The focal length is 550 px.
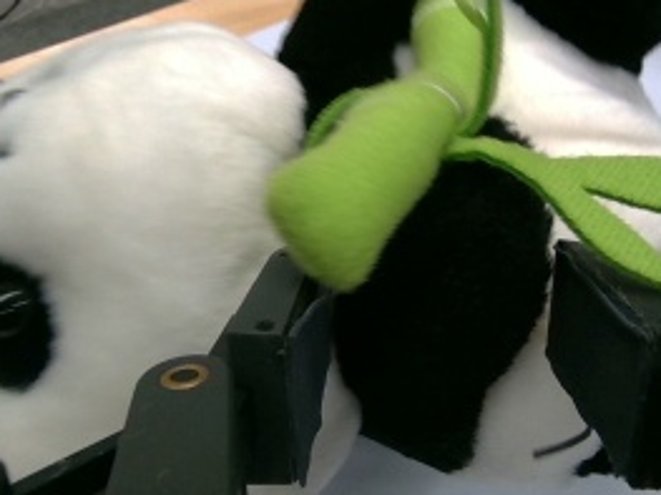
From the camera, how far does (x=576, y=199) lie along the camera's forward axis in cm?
8.9

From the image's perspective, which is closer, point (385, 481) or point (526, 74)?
point (526, 74)

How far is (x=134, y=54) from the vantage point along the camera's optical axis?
10.6 cm

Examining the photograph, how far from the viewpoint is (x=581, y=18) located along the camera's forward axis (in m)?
0.13

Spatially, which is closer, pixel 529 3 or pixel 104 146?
pixel 104 146

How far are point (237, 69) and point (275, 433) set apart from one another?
72 millimetres

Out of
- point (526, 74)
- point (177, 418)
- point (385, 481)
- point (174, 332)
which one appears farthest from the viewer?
point (385, 481)

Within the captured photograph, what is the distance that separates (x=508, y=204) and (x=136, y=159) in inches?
2.78

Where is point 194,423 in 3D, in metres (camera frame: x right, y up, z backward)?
(-0.015, -0.019, -0.062)

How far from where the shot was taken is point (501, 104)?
0.12 meters

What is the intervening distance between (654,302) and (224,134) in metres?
0.08

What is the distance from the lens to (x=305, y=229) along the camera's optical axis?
78 millimetres

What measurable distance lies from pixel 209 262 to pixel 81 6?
5.179 ft

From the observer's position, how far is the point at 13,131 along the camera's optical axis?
4.02 inches

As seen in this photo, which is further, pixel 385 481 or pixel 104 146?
pixel 385 481

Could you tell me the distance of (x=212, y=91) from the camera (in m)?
0.10

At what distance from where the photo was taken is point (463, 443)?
0.391 ft

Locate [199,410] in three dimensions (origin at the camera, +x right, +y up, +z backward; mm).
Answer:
(-15, -19, -64)

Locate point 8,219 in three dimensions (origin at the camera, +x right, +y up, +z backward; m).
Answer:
(-0.054, 0.005, -0.099)

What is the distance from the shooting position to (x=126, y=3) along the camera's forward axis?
57.12 inches

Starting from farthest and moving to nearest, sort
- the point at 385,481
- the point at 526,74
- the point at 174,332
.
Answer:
the point at 385,481, the point at 526,74, the point at 174,332

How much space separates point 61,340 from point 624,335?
3.63 inches
